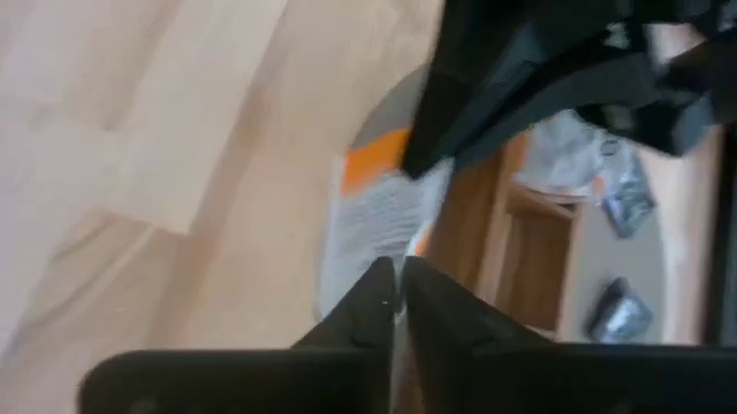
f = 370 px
[request] Note to self: check how much farther the surface at (617, 268) is from the camera than the surface at (571, 67). Give it in centimeters.
[reply] 22.6 centimeters
[request] Q: distance between the surface at (138, 305) and the surface at (617, 268)? Give it in centimeters.
[reply] 38.0 centimeters
[request] Of the surface at (198, 330) and the surface at (472, 85), which has the smaller depth?
[reply] The surface at (472, 85)
[request] From this vantage point, how far off is the surface at (138, 305)? Give it in centimeters.
[reply] 17.1 centimeters
[request] Report the point-to-point distance between the surface at (167, 248) and the surface at (472, 85). Give it in centimeters.
[reply] 15.3 centimeters
[request] Give the depth of the surface at (167, 248) relative to the camera. Give it in centimeters.
[reply] 17.7 centimeters
[request] Work out how far the surface at (70, 255) is from the camera's viewpoint. Give it in centimeters.
[reply] 16.0 centimeters
